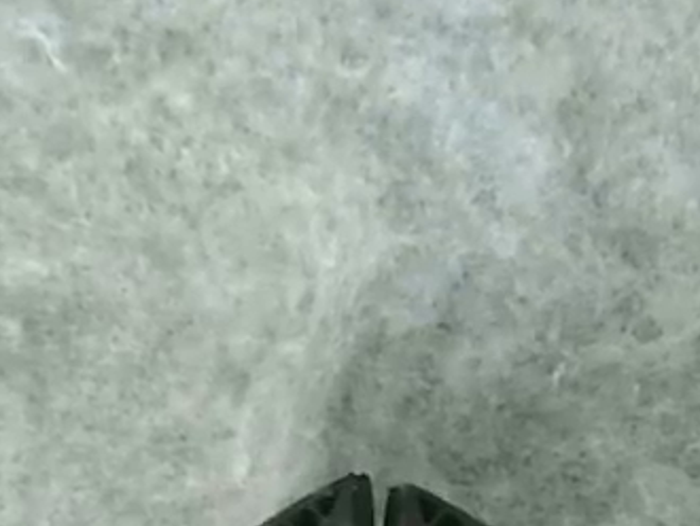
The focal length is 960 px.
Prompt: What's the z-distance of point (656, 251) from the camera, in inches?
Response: 5 in

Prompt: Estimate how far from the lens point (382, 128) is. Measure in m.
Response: 0.13 m

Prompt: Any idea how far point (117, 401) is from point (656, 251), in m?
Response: 0.08 m

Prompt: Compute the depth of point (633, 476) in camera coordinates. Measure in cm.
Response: 13 cm

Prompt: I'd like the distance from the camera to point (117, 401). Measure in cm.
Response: 13 cm

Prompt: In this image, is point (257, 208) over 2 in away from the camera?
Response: yes

